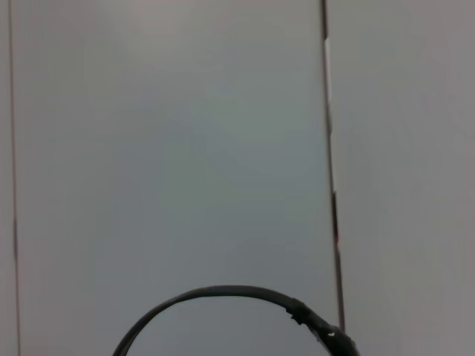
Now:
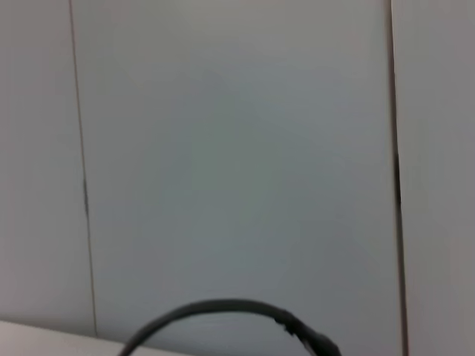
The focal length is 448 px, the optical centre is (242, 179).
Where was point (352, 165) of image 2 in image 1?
[293, 198]
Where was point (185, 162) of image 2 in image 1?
[128, 197]
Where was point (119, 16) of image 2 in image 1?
[62, 53]
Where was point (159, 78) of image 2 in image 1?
[102, 114]
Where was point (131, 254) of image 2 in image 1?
[65, 294]
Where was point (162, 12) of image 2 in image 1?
[108, 51]
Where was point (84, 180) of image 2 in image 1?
[15, 217]
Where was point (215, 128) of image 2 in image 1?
[161, 164]
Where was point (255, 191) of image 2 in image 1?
[201, 225]
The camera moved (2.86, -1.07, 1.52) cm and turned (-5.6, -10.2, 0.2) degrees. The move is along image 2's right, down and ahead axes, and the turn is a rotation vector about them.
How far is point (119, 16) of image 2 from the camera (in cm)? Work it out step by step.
In image 1: (62, 53)
Lens distortion: small
Corrected for the turn = (62, 53) rotated by (5.6, 10.2, -0.2) degrees = (145, 13)
Disparity in x = 145 − 119 = 26 px
Pixels from centre = 145 − 242 = -97 px
Depth = (focal length × move right − pixels from centre × move ahead) ÷ disparity = (448 × 2.86 − (-97) × 1.52) ÷ 26 = (1281.28 − (-147.44)) ÷ 26 = 1428.72 ÷ 26 = 55.0 cm
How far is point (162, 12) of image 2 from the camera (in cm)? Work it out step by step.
In image 1: (108, 51)
Lens distortion: small
Corrected for the turn = (108, 51) rotated by (5.6, 10.2, -0.2) degrees = (188, 8)
Disparity in x = 188 − 162 = 26 px
Pixels from centre = 188 − 242 = -54 px
Depth = (focal length × move right − pixels from centre × move ahead) ÷ disparity = (448 × 2.86 − (-54) × 1.52) ÷ 26 = (1281.28 − (-82.08)) ÷ 26 = 1363.36 ÷ 26 = 52.4 cm
